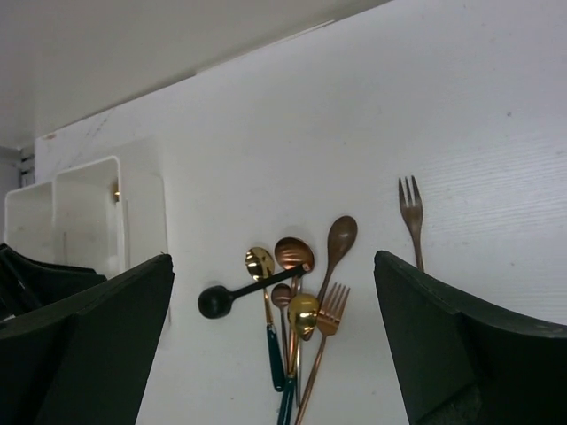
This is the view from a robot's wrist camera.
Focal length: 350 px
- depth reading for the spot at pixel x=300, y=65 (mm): 468
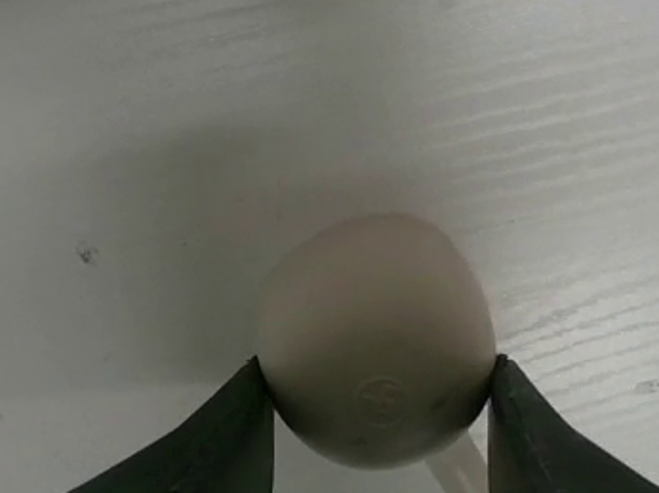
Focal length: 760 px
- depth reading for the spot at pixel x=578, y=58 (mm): 139
